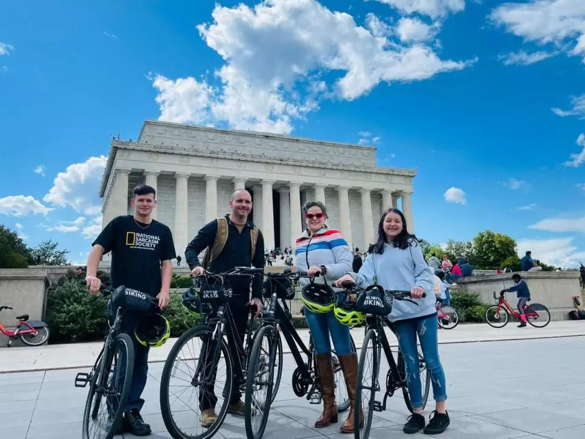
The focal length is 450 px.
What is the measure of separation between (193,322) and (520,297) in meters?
11.3

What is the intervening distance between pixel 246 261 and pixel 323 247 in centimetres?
92

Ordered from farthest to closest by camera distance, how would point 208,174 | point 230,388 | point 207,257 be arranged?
point 208,174 > point 207,257 > point 230,388

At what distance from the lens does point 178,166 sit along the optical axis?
4896 centimetres

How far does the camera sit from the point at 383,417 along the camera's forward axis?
4.74 m

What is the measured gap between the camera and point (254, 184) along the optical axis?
179 ft

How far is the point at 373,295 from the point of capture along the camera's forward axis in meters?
4.03

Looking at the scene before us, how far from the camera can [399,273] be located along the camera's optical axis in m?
4.64

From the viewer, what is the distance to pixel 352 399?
4.40 m

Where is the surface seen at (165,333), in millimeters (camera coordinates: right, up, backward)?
(-1207, -1080, -4297)

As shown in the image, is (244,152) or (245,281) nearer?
(245,281)

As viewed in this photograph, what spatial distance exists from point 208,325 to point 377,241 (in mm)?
2041

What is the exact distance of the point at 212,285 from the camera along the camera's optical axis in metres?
4.26

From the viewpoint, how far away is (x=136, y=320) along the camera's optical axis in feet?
14.1

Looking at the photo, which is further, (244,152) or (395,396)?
(244,152)

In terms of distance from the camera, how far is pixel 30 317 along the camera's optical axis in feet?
43.5

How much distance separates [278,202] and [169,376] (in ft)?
182

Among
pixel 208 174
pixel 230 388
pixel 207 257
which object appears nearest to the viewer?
pixel 230 388

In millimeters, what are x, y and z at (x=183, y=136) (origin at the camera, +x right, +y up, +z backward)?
(-12661, 9673, -52674)

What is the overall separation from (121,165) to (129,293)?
4591cm

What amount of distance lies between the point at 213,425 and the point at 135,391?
900 millimetres

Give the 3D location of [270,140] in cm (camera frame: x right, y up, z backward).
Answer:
(-275, 992, -5658)

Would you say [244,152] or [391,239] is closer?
[391,239]
